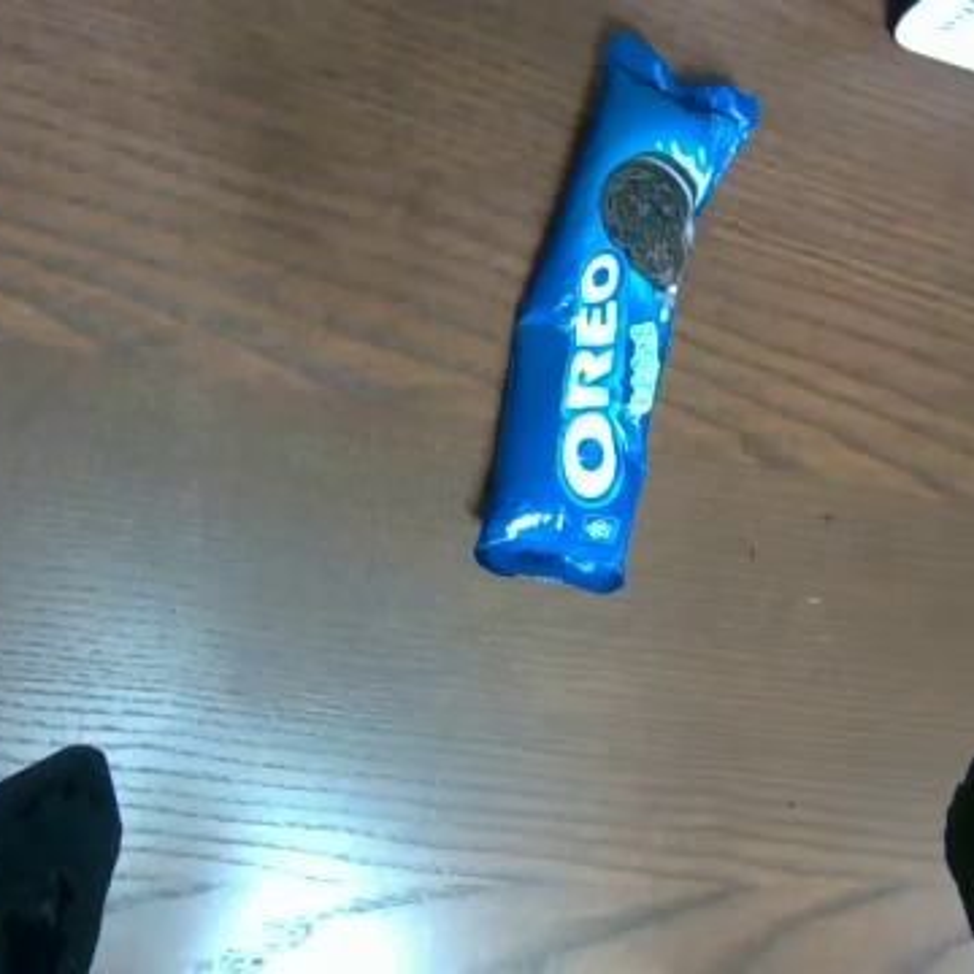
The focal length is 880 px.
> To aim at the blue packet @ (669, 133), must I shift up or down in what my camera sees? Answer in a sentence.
To face the blue packet head-on, the arm should shift in its camera frame up.
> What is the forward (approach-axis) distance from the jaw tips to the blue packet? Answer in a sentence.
Looking down the gripper's axis, the fingertips are behind the blue packet by 263 mm.
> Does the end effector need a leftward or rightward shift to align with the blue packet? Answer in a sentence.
With respect to the fingers, the blue packet is located on the right.
